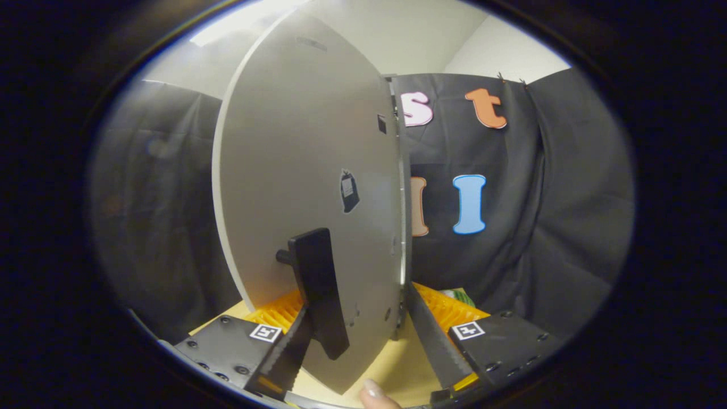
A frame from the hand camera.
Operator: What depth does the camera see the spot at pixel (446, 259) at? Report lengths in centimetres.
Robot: Approx. 83.7 cm.
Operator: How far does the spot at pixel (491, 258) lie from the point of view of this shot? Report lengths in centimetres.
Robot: Approx. 75.5 cm.
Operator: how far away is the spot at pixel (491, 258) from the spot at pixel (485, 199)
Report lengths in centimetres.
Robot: Approx. 34.4 cm.
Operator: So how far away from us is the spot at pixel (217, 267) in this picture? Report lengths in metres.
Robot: Approx. 0.694 m.
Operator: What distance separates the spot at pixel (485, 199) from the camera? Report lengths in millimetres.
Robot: Approx. 725 mm.
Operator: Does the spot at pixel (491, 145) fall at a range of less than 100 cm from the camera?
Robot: Yes.
